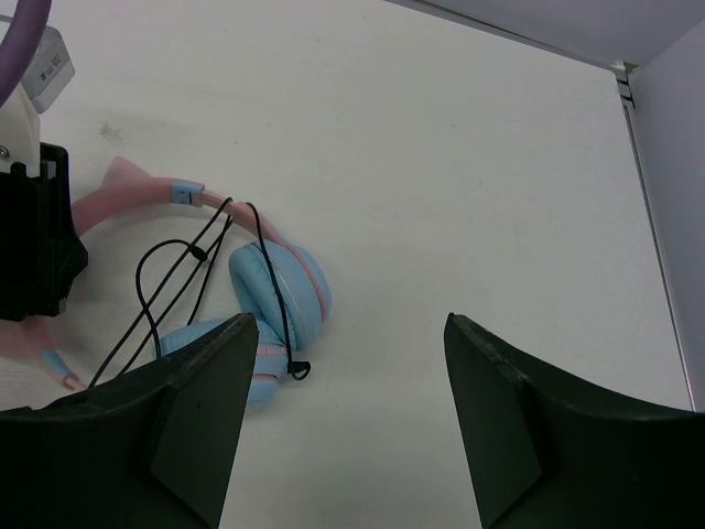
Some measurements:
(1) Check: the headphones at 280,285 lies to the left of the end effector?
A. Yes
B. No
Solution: A. Yes
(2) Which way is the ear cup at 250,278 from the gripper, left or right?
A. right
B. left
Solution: B. left
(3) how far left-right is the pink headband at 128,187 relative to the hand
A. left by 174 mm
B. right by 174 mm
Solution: A. left by 174 mm
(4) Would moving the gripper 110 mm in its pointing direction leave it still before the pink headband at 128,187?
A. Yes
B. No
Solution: A. Yes
